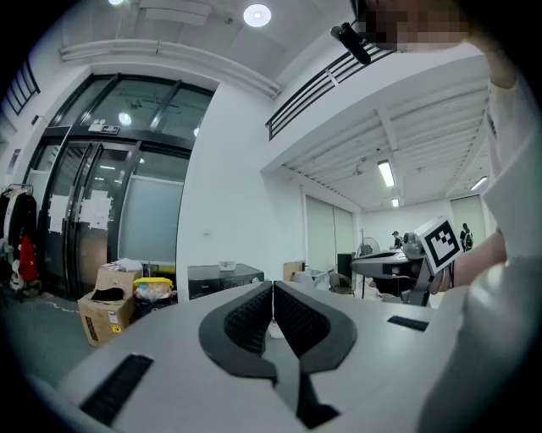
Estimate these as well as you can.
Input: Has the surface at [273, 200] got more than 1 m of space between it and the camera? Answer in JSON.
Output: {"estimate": true}
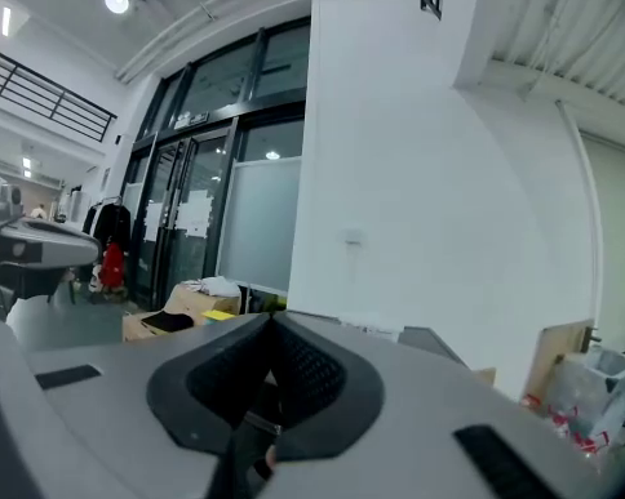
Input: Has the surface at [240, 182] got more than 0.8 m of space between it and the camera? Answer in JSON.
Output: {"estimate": true}
